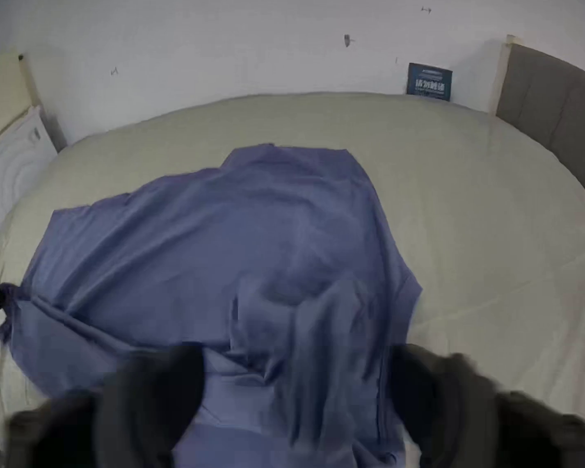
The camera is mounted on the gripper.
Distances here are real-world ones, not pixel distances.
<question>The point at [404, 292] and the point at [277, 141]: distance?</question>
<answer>approx. 353 mm</answer>
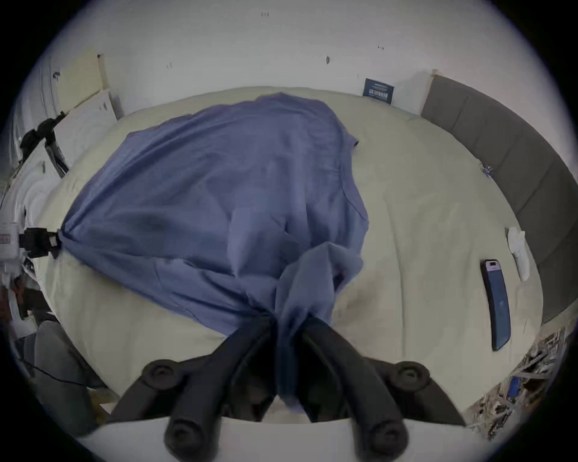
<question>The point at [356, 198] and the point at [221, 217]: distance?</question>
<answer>approx. 155 mm</answer>
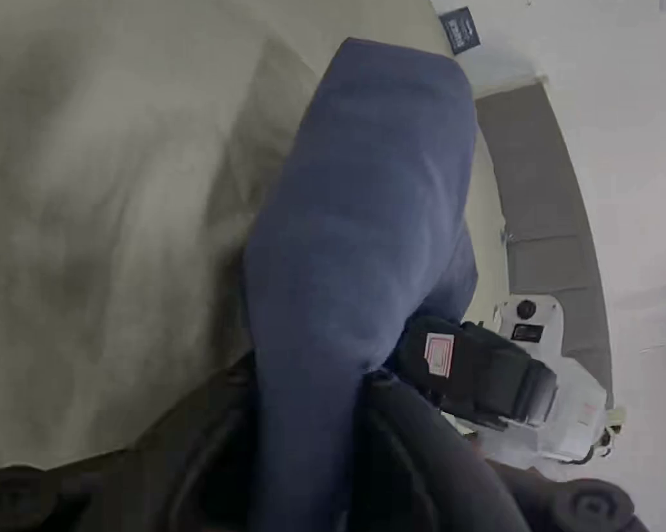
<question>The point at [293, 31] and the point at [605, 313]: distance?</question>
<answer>approx. 1005 mm</answer>
